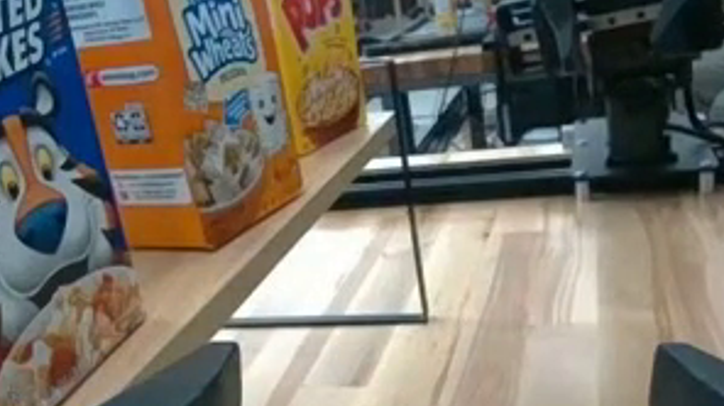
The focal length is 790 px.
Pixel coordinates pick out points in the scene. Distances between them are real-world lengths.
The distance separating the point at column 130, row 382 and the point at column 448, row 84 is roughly 163.1 cm.
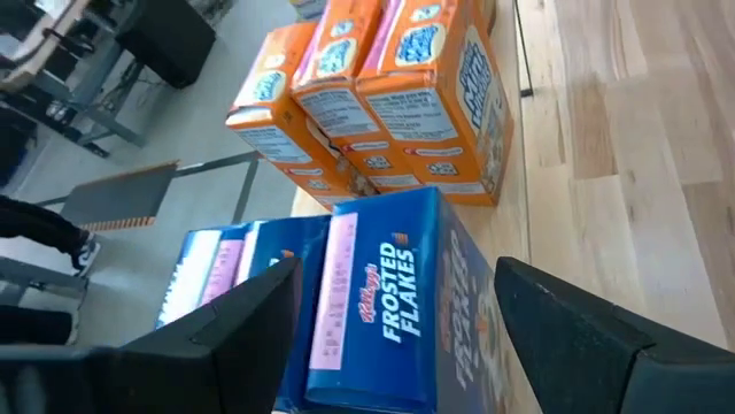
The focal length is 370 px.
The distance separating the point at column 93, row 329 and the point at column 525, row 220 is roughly 269.7 cm.
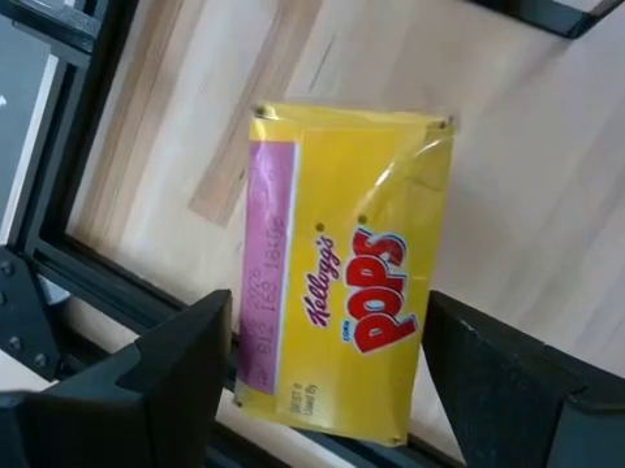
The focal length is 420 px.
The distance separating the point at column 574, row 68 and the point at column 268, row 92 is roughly 13.3 cm.
